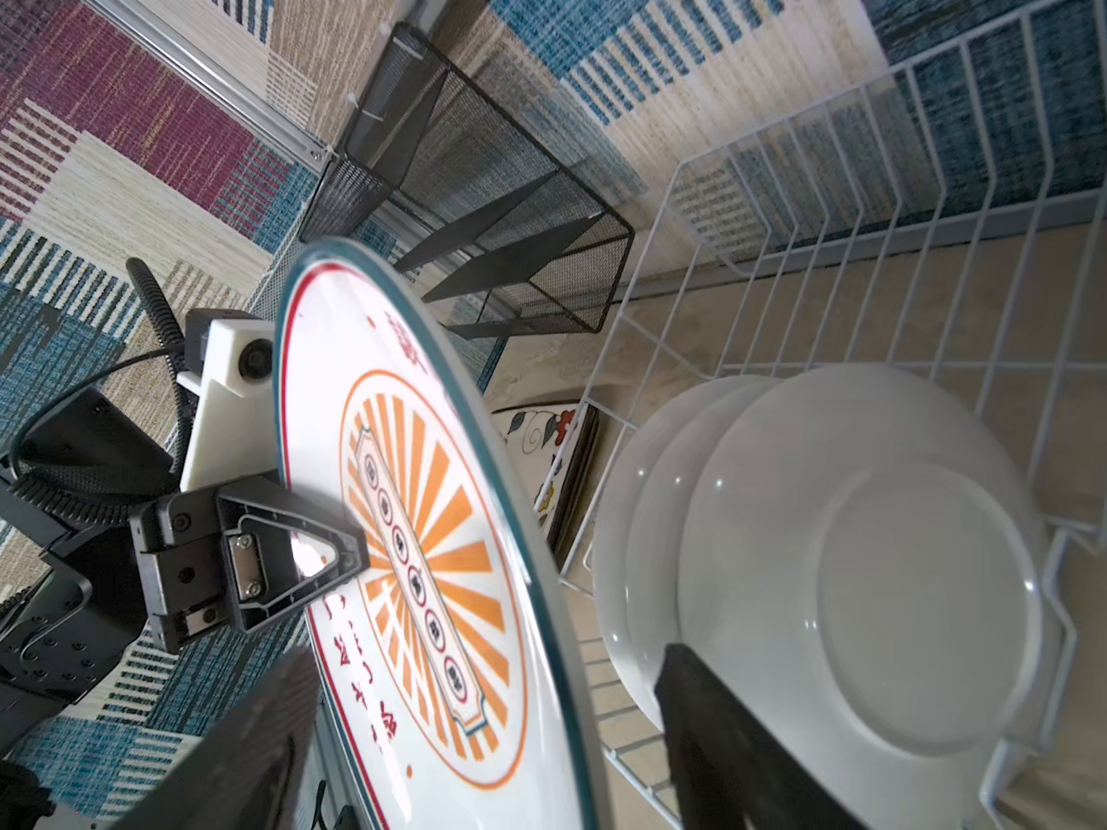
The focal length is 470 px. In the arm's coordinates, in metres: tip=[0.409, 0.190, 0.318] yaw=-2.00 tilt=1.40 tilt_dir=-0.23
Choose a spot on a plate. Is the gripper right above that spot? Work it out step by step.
Plate: pixel (420, 538)
Spot straight below the gripper: (886, 817)
Error right in the image ≈ -0.030 m
Error up in the image ≈ 0.046 m
Image right, in the arm's axes = (cos(yaw), sin(yaw)) = (cos(-2.00), sin(-2.00)) = (-0.416, -0.909)
Image up, in the arm's axes = (-sin(yaw), cos(yaw)) = (0.909, -0.416)
Move = error right × image right + error up × image up = -0.030 × (-0.416, -0.909) + 0.046 × (0.909, -0.416) = (0.054, 0.008) m
Target = tip + move = (0.409, 0.190) + (0.054, 0.008) = (0.463, 0.198) m
Distance to move = √(0.054² + 0.008²) = 0.055 m
Lined up (within 0.02 m)? 0.055 ≥ 0.02, so no
